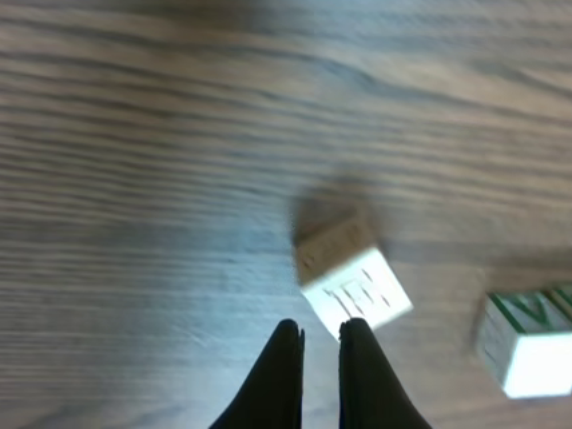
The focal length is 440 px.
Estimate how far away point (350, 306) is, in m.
0.15
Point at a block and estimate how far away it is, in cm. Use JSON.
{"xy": [348, 281], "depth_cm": 14.8}
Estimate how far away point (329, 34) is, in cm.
14.4
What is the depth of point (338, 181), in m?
0.17
